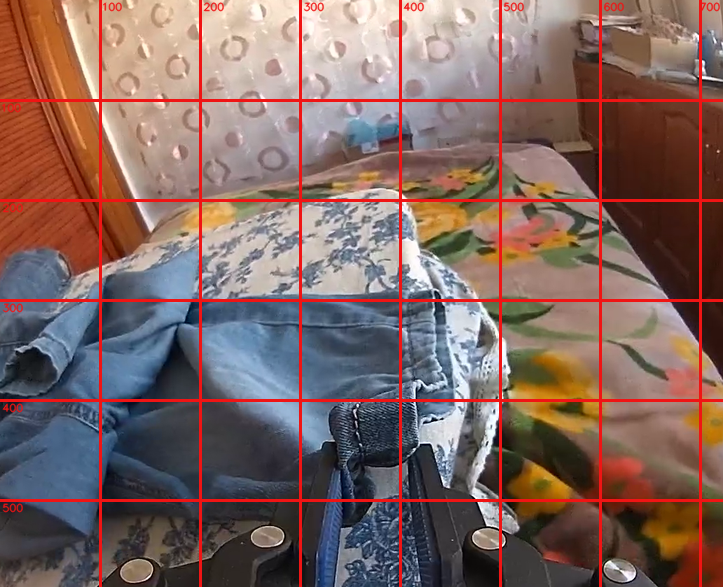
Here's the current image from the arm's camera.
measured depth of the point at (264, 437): 0.2 m
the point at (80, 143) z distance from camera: 1.9 m
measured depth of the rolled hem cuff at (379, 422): 0.1 m
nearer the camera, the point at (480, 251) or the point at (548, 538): The point at (548, 538)
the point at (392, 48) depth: 1.8 m
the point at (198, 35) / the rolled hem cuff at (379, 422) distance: 2.3 m
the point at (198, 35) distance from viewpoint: 1.8 m
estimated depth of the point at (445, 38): 1.7 m
